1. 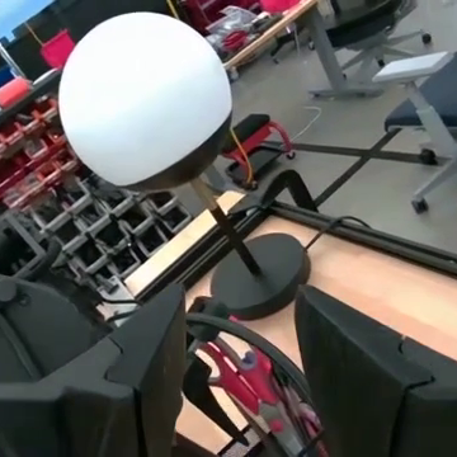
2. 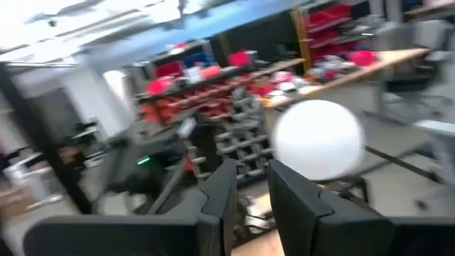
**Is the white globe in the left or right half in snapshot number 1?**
left

